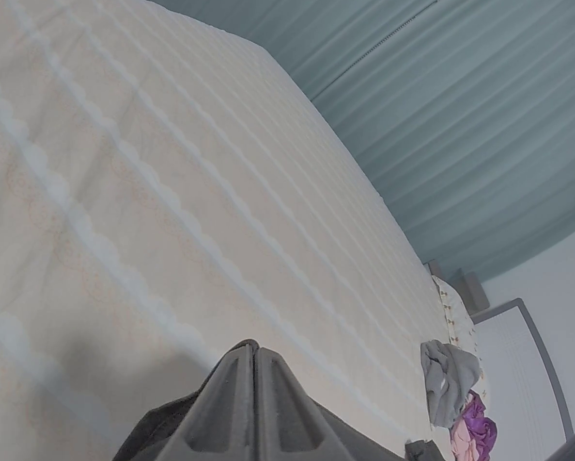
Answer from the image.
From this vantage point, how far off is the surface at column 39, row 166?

11.9 cm.

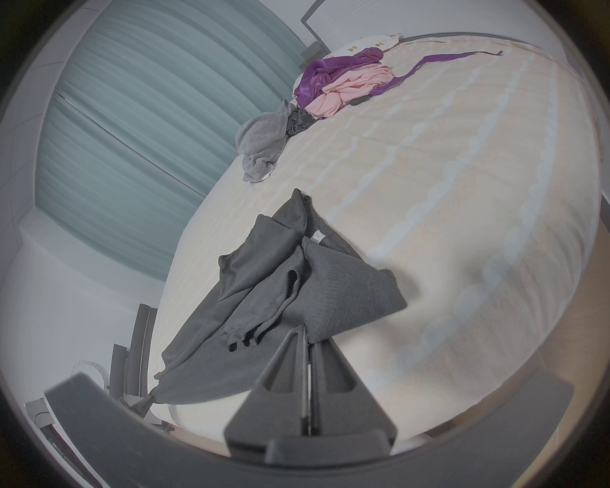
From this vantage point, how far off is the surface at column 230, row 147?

132.0 cm.

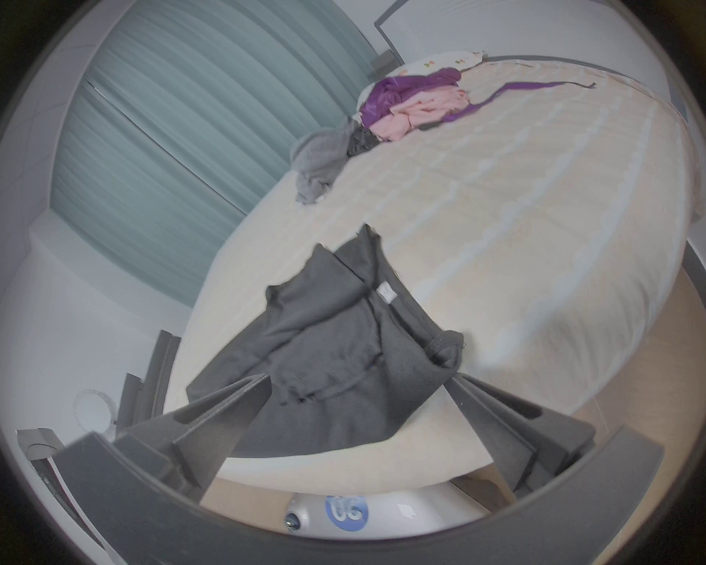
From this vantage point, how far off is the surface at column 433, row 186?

22.1 cm.

